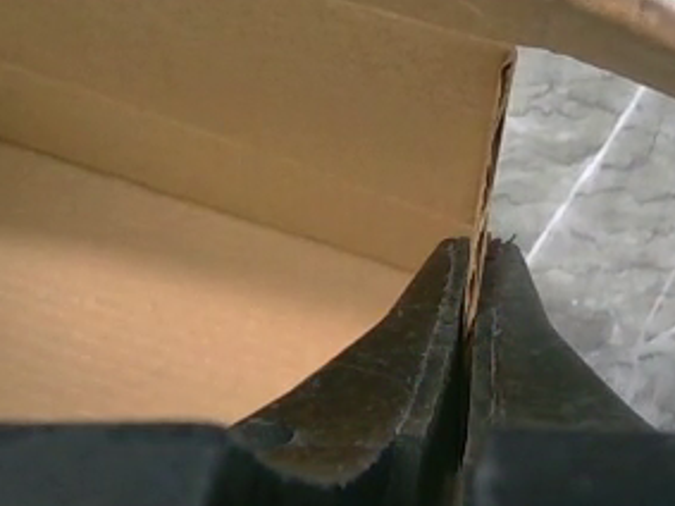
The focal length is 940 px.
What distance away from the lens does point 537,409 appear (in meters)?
0.083

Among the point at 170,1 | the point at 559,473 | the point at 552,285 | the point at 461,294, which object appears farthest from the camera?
the point at 552,285

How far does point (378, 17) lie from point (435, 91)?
0.75 inches

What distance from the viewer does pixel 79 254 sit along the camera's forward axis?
9.82 inches

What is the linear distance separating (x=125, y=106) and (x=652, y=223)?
0.134 metres

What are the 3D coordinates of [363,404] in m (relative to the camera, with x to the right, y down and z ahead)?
(0.003, 0.013, 0.086)

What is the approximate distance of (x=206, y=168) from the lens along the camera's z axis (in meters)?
0.218

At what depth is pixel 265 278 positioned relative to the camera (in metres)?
0.244

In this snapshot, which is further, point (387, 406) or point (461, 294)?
point (461, 294)

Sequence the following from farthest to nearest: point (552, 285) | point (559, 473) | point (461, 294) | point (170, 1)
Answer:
1. point (552, 285)
2. point (170, 1)
3. point (461, 294)
4. point (559, 473)

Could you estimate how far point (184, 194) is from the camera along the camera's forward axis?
242 mm

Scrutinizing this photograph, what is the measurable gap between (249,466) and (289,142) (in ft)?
0.487

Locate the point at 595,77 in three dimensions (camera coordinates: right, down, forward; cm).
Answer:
(7.0, -4.8, 24.7)

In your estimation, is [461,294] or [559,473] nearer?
[559,473]

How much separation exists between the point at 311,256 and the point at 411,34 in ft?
0.390

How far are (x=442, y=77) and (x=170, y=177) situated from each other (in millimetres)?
110

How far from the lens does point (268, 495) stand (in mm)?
42

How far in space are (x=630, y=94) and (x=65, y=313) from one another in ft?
0.511

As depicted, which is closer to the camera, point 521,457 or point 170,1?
point 521,457

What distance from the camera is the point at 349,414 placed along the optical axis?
0.275ft

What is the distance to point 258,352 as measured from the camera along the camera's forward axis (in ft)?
0.794

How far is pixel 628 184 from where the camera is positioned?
0.242m

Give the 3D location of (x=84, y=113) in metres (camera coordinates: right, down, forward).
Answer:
(-0.053, -0.030, 0.212)
